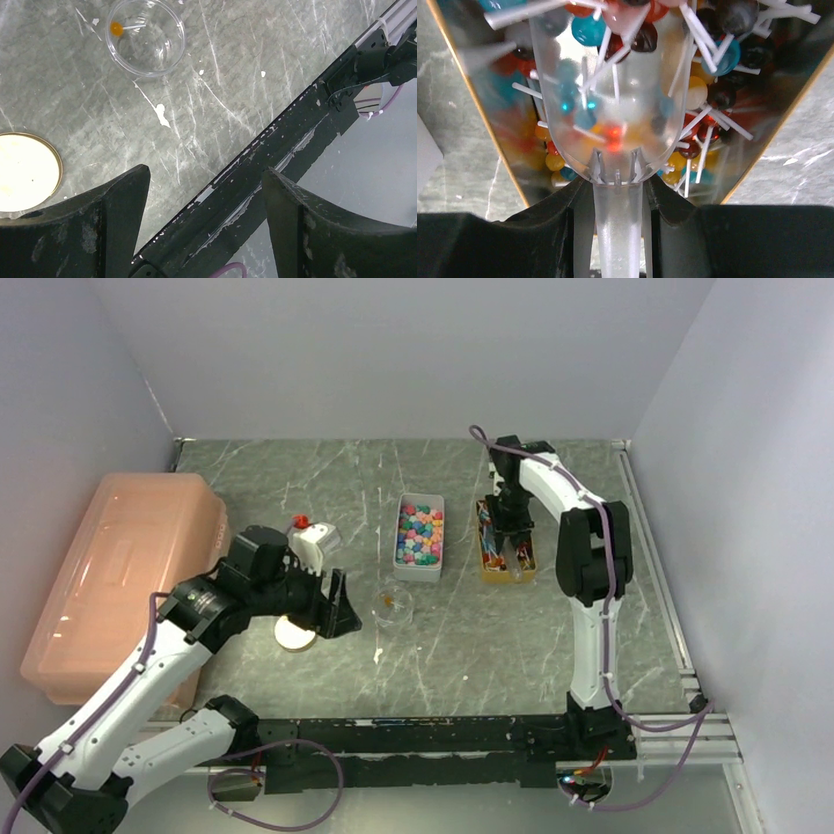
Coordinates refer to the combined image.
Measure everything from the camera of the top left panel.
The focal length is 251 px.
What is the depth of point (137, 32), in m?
0.310
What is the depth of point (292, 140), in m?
0.435
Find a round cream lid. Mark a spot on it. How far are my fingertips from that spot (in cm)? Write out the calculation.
Where the fingertips would meet: at (204, 169), depth ≈ 14.9 cm
Round cream lid: at (11, 171), depth ≈ 25.9 cm
Ahead = object depth - fingertip depth = 25.9 - 14.9 = 11.0 cm
Right of the fingertips ≈ -20.7 cm
Down from the fingertips ≈ 1.5 cm
Total distance = sqrt(ahead^2 + right^2 + down^2) = sqrt(11.0^2 + (-20.7)^2 + 1.5^2) = 23.5 cm
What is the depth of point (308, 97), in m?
0.442
